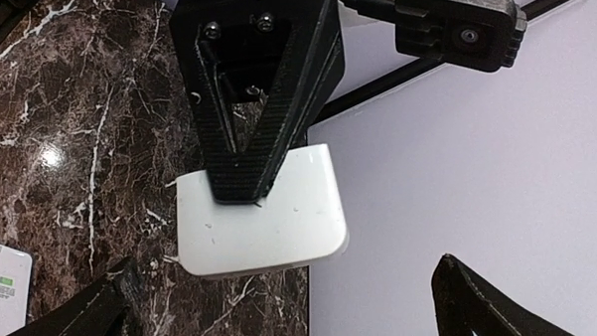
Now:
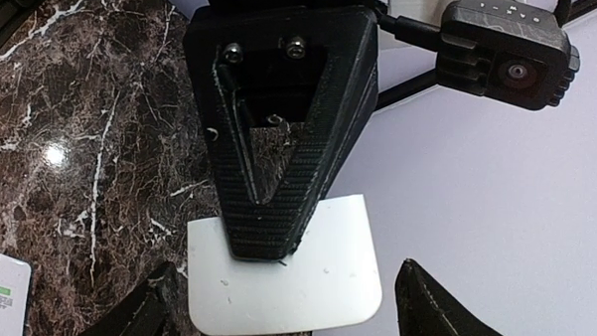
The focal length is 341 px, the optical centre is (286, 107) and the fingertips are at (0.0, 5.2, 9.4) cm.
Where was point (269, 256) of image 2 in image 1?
[245, 197]
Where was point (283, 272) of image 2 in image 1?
[259, 213]
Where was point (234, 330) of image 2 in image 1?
[218, 268]
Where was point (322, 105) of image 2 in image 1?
[287, 68]
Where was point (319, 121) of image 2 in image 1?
[285, 81]
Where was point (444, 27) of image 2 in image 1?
out of view
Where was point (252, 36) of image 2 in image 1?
[228, 14]
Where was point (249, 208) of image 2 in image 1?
[228, 157]
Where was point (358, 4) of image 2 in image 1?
out of view
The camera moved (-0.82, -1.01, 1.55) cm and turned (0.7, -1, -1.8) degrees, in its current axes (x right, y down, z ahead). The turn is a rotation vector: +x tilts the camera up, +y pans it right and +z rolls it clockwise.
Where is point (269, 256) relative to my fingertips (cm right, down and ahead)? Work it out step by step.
Match in image 1: (245, 197)
Lens distortion: too large to triangulate
Estimated depth ~ 8.2 cm
Right of the camera ~ -0.4 cm
Down from the camera ~ 3.9 cm
Offset = (right, down, depth) - fingertips = (-0.4, 3.9, 8.2) - (0.0, 5.2, 9.4) = (-0.4, -1.3, -1.2) cm
Between the fingers? maybe
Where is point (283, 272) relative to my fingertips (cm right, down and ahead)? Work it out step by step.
Match in image 1: (259, 213)
Lens distortion: too large to triangulate
Estimated depth ~ 8.3 cm
Right of the camera ~ -0.1 cm
Down from the camera ~ 4.4 cm
Offset = (right, down, depth) - fingertips = (-0.1, 4.4, 8.3) - (0.0, 5.2, 9.4) = (-0.1, -0.8, -1.1) cm
Between the fingers? maybe
